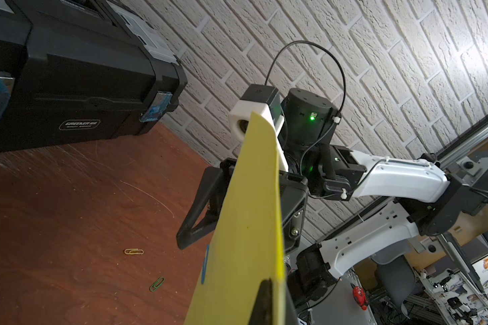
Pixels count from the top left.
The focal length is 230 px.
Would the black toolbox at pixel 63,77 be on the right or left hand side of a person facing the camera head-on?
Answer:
Right
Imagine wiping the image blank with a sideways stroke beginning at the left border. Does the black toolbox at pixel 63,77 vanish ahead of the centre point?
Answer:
Yes
